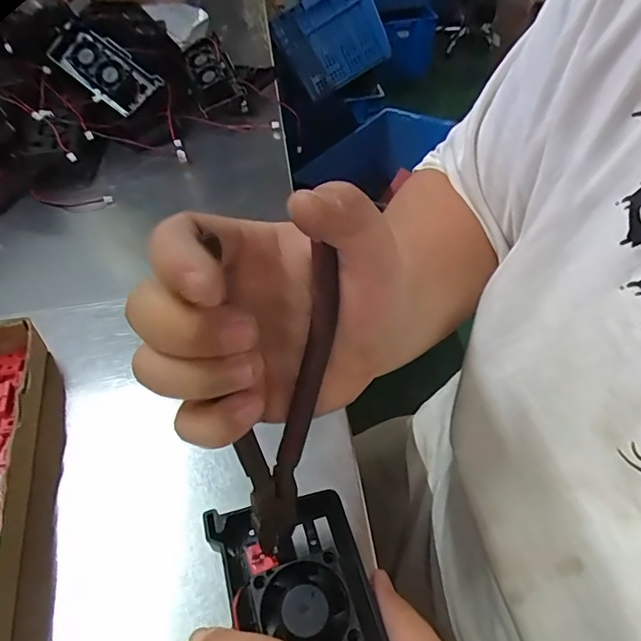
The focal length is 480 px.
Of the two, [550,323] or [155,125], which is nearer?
[550,323]

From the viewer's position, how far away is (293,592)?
210mm

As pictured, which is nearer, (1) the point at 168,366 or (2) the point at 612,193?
(1) the point at 168,366

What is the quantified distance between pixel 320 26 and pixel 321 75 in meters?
0.19

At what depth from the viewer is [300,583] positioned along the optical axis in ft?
0.70

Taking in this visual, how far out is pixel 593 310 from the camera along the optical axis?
0.22 m

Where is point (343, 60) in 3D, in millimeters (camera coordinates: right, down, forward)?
(88, -1002, 1867)

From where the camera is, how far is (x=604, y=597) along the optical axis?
0.696 feet

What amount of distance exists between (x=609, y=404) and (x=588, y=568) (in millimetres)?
78

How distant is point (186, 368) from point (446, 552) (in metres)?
0.25

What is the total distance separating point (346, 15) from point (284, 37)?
0.26 meters

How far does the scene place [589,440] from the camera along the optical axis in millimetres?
224

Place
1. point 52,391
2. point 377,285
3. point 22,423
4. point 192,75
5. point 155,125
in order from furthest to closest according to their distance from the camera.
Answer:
1. point 192,75
2. point 155,125
3. point 52,391
4. point 22,423
5. point 377,285

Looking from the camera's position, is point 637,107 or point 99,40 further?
point 99,40

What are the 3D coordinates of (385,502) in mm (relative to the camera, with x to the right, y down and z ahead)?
(54, 153, 407)

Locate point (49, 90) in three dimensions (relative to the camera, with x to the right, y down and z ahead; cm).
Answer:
(-35.4, -30.1, 63.3)

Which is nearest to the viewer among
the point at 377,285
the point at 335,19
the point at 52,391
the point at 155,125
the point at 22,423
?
the point at 377,285

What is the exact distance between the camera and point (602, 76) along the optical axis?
213 mm

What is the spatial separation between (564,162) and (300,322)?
155mm

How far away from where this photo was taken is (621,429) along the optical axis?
209mm

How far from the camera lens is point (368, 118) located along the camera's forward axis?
2.01 m

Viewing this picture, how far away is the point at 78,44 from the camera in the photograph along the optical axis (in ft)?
2.12

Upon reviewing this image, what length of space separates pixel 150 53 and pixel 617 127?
0.61 meters
